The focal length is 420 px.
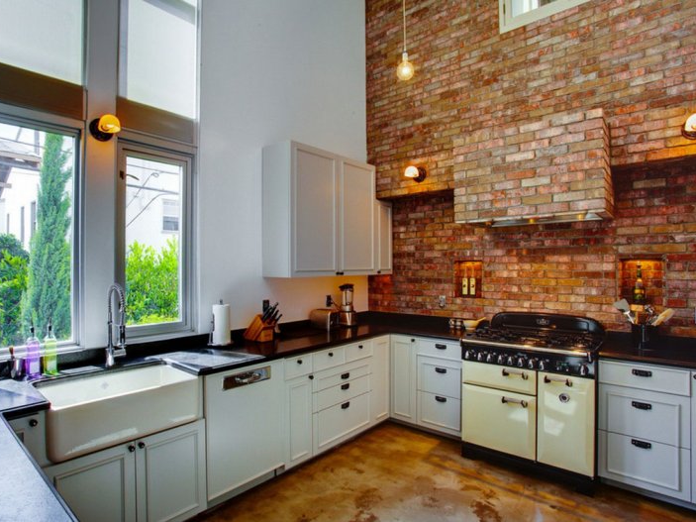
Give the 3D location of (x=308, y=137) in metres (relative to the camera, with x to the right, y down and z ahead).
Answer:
(-0.39, -1.21, 4.11)

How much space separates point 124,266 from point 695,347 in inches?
159

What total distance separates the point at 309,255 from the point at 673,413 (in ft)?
8.94

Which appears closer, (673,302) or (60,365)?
(60,365)

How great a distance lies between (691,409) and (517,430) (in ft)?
3.42

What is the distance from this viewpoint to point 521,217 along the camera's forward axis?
331 cm

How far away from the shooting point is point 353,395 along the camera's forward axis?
360 cm

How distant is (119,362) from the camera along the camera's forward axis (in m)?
2.62

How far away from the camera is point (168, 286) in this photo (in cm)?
310

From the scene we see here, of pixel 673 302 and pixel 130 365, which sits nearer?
pixel 130 365

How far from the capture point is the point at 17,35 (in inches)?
94.1

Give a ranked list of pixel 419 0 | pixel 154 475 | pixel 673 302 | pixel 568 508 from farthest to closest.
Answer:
pixel 419 0 → pixel 673 302 → pixel 568 508 → pixel 154 475

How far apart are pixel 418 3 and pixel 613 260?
3144 millimetres

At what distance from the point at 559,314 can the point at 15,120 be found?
13.5ft

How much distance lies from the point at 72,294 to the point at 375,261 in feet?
8.87

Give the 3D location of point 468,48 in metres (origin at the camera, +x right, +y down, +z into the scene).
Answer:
(1.15, -2.03, 4.07)

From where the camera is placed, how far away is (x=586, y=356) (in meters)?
2.87

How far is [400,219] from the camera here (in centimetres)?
467

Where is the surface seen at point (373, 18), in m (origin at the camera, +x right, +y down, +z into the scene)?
(0.29, -2.75, 4.80)

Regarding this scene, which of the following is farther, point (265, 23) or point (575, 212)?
point (265, 23)

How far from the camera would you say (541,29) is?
3.67 metres

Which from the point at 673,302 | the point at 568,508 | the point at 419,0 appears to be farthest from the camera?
the point at 419,0

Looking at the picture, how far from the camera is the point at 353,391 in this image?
11.8 ft
